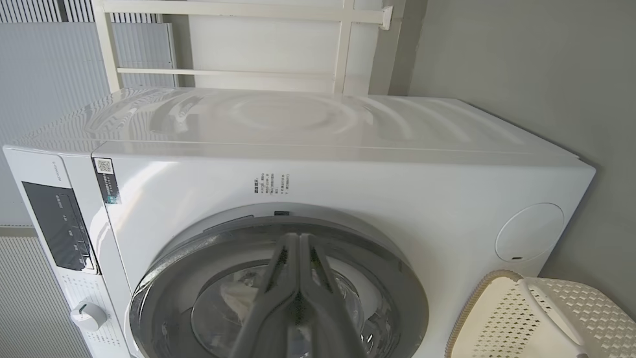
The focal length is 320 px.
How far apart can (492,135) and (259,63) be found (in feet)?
2.603

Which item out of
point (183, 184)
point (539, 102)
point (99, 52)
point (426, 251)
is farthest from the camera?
point (99, 52)

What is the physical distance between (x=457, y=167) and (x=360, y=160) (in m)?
0.122

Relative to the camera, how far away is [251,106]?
57.2cm

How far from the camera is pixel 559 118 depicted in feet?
1.710

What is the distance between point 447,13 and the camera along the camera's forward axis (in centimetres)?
87.4

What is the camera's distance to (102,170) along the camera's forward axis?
369 millimetres

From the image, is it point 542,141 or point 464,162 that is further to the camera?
point 542,141

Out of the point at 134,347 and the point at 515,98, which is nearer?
the point at 134,347

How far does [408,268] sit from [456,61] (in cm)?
60.0

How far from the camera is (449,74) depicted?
83.9 cm

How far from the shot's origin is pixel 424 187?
0.421m

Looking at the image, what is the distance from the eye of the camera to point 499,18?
2.225 ft

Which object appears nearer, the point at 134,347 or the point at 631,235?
the point at 631,235

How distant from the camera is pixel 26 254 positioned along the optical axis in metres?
1.268

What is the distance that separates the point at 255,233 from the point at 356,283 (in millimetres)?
173

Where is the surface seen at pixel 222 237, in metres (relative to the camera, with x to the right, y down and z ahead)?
(-0.115, 0.072, 0.375)

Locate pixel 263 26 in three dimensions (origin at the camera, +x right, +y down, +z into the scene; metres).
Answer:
(-0.175, -0.492, 1.028)

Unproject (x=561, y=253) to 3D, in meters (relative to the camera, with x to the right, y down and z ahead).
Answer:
(0.366, 0.112, 0.497)

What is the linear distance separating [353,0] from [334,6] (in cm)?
6.9

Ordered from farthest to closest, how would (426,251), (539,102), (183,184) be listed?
(539,102)
(426,251)
(183,184)

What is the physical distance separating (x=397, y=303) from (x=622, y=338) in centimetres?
24.3

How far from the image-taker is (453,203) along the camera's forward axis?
0.437 m
